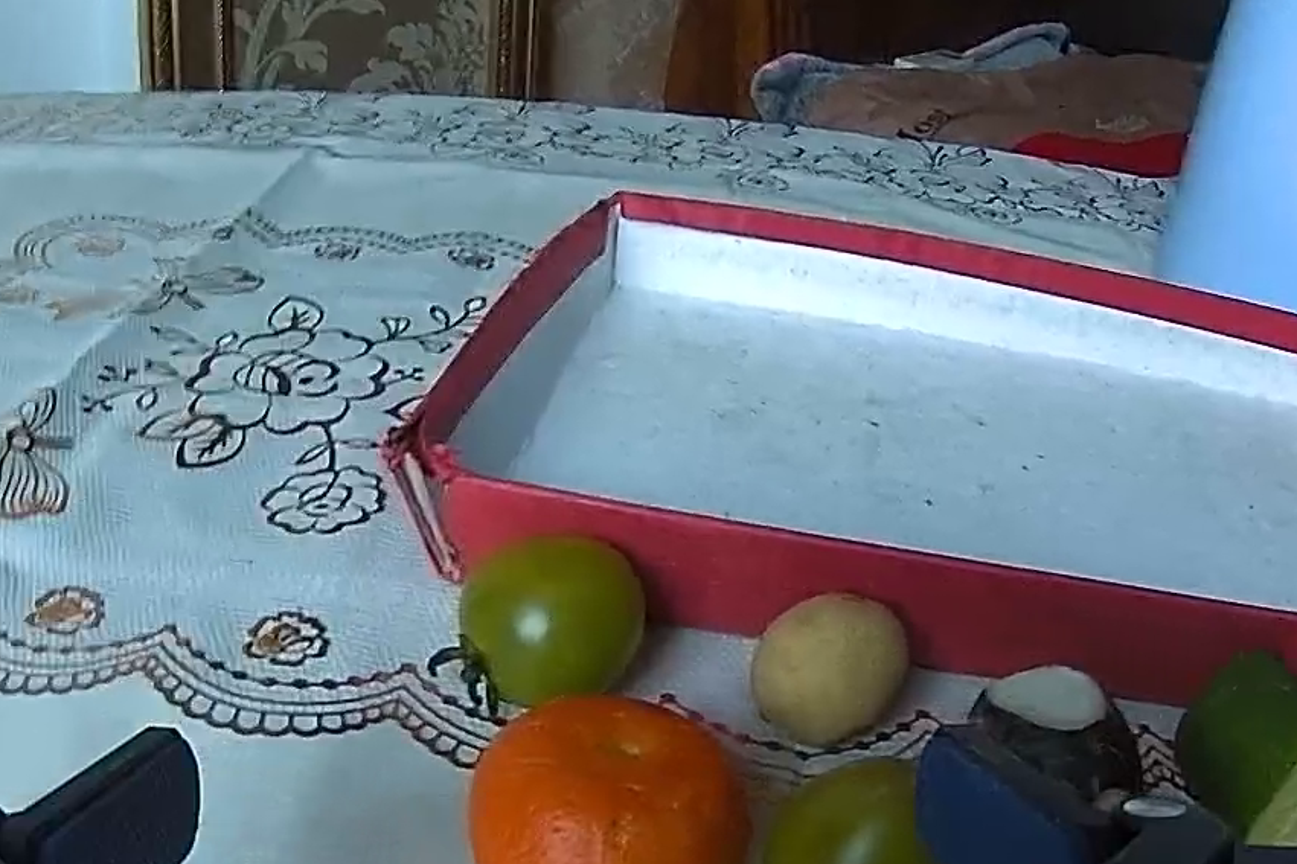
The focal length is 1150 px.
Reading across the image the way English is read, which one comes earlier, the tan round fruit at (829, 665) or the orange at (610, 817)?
the orange
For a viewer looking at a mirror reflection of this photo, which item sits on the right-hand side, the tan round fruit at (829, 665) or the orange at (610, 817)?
the orange
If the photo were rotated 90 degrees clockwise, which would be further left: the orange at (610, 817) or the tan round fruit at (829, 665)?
the orange
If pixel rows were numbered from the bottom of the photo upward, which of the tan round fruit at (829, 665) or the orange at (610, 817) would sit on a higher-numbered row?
the tan round fruit
